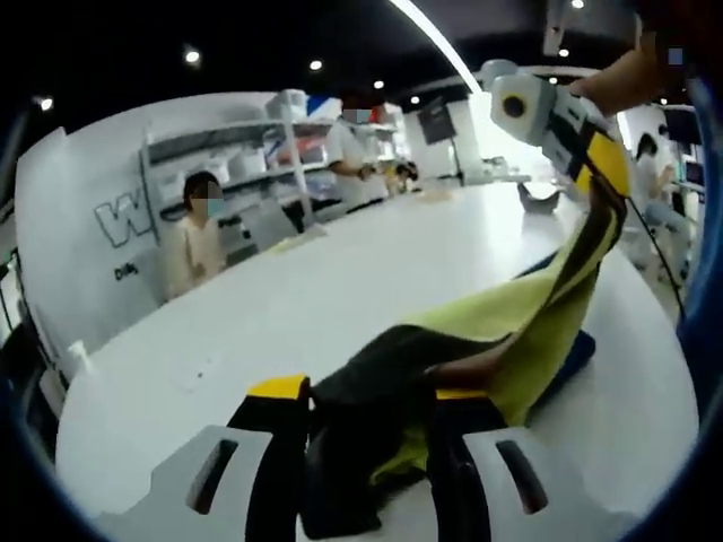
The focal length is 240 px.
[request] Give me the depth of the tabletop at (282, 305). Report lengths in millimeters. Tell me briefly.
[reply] That's 441 millimeters.
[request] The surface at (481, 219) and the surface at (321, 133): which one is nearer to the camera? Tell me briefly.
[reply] The surface at (481, 219) is the nearer one.
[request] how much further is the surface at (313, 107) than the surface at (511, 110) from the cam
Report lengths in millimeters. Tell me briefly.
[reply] 2936 millimeters, approximately.
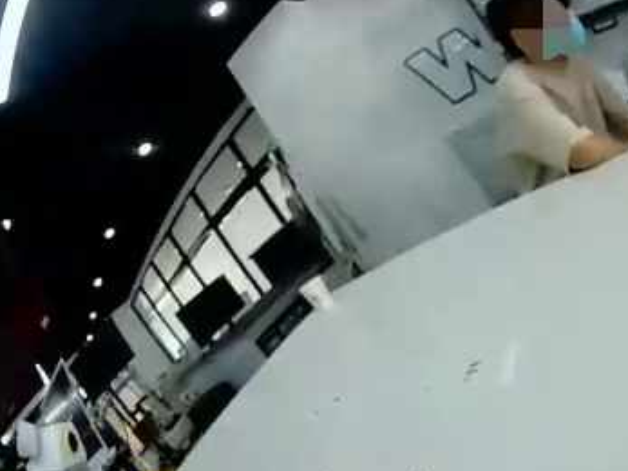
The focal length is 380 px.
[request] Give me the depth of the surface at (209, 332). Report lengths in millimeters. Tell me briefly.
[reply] That's 3044 millimeters.
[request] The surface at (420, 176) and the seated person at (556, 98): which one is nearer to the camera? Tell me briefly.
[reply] The seated person at (556, 98) is the nearer one.
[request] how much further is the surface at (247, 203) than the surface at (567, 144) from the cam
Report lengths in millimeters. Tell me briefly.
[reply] 3792 millimeters, approximately.
